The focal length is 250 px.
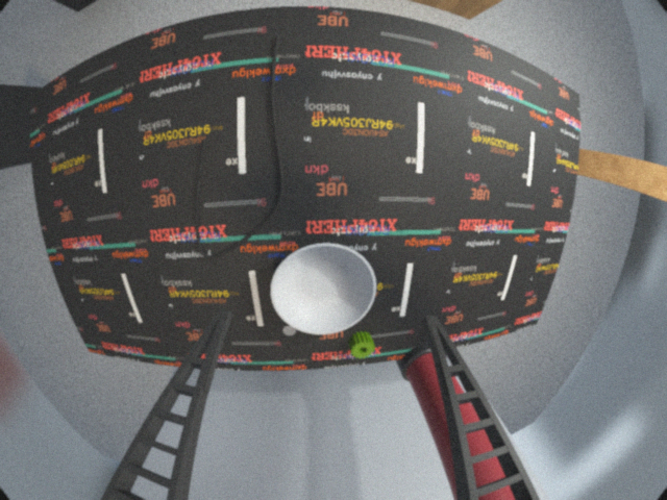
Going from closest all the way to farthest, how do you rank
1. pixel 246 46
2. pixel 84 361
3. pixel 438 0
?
pixel 246 46, pixel 438 0, pixel 84 361

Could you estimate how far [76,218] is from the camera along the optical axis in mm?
248

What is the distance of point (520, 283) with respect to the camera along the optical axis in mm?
397

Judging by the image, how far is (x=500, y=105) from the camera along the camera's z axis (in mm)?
272

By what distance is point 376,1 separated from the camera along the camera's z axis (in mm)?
840

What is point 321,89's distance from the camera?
9.77 inches

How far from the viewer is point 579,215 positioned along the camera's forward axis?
1483 millimetres

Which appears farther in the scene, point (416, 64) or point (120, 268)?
point (120, 268)

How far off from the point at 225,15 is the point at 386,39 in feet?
0.653

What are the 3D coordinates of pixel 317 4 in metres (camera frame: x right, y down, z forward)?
(-0.079, -1.196, 0.827)

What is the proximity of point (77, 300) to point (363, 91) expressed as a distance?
58.2cm

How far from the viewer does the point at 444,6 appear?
0.824 metres

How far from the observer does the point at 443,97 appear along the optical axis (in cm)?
26.4

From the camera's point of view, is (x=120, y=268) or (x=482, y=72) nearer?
(x=482, y=72)

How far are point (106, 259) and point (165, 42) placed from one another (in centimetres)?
32.0

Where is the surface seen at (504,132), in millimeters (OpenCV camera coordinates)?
(253, -173, 288)

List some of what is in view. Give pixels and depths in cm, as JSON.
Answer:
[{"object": "coin", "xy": [289, 330], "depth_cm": 35.7}, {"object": "bowl", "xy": [323, 289], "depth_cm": 33.6}, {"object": "gear", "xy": [361, 342], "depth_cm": 35.5}]

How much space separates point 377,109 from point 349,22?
122mm
